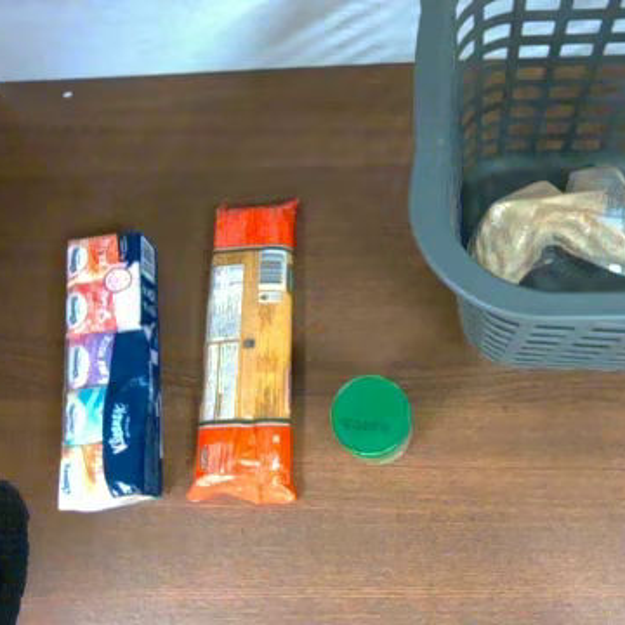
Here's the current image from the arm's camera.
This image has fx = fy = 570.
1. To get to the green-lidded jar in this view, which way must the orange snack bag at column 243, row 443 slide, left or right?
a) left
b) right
b
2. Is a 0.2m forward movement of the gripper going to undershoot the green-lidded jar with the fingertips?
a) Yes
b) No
a
